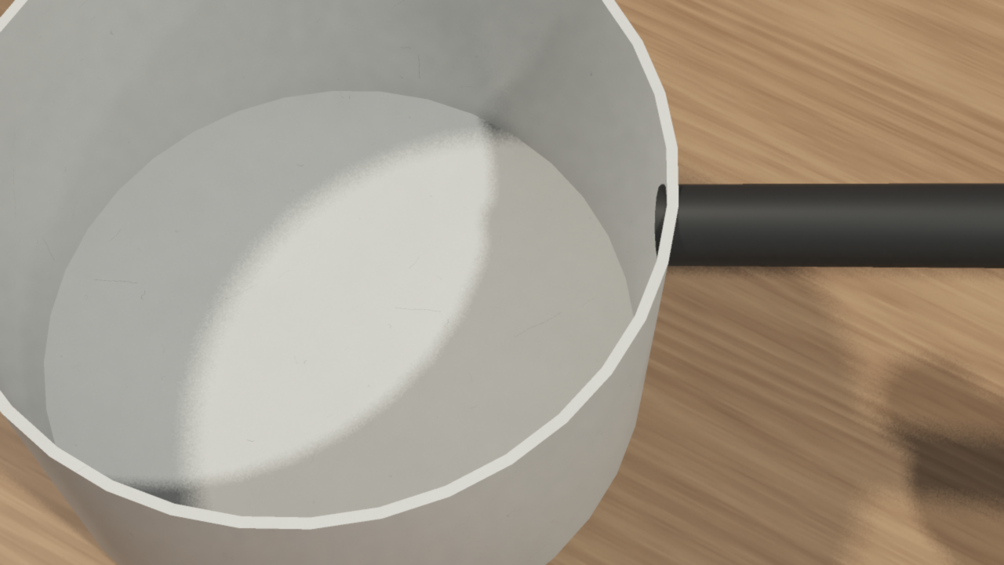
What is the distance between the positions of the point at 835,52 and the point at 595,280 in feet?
0.40

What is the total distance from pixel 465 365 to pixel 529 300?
0.03m

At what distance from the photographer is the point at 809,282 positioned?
62.3cm

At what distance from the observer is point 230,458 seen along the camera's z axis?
1.952ft

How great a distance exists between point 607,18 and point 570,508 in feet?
0.46

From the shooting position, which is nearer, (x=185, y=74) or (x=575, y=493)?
(x=575, y=493)

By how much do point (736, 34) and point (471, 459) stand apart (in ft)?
0.60

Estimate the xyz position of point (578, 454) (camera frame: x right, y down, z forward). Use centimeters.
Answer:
(2.0, 4.6, 51.5)

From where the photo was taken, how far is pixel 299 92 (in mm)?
651

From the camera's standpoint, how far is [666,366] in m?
0.61

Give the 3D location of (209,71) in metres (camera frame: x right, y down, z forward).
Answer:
(-0.095, -0.068, 0.624)

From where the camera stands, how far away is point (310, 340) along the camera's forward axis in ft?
2.01

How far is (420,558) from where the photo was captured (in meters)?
0.51

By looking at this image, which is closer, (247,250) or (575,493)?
(575,493)

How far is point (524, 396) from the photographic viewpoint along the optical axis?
0.60 metres

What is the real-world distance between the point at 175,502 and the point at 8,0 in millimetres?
202

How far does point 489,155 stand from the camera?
641 mm

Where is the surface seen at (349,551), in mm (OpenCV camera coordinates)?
(-39, 68, 489)

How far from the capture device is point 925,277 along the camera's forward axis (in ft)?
2.04

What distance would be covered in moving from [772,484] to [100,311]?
0.721ft
